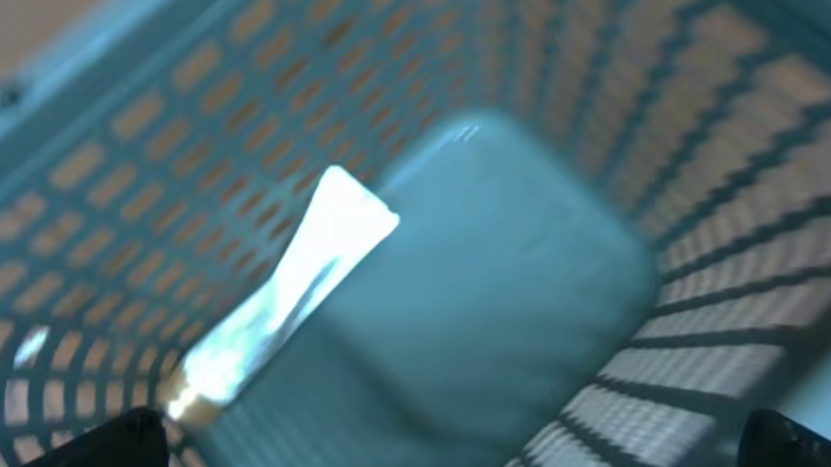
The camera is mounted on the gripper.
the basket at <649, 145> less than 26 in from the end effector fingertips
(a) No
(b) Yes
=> (b)
